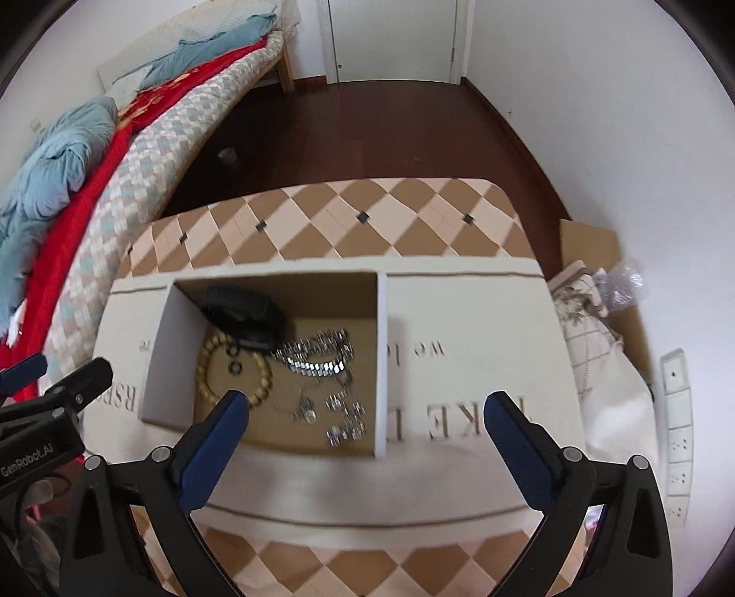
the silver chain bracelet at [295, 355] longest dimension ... 6.2 cm
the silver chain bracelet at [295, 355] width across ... 4.0 cm
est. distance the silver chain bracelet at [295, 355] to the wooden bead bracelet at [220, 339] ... 7.8 cm
